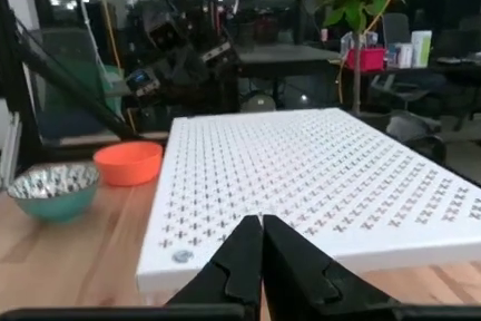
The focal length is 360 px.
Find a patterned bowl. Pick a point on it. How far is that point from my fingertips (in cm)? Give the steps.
Where the fingertips would meet: pixel (265, 229), depth ~ 10.9 cm
Patterned bowl: pixel (52, 198), depth ~ 46.0 cm
Forward = object depth - fingertip depth = 46.0 - 10.9 = 35.1 cm
Right of the fingertips ~ -24.1 cm
Down from the fingertips ~ 2.1 cm
Straight-line distance = sqrt(forward**2 + right**2 + down**2) = sqrt(35.1**2 + (-24.1)**2 + 2.1**2) = 42.6 cm
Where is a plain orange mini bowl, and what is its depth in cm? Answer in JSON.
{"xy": [139, 168], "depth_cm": 61.1}
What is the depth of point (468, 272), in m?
0.362
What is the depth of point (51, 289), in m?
0.379
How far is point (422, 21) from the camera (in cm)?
285.9
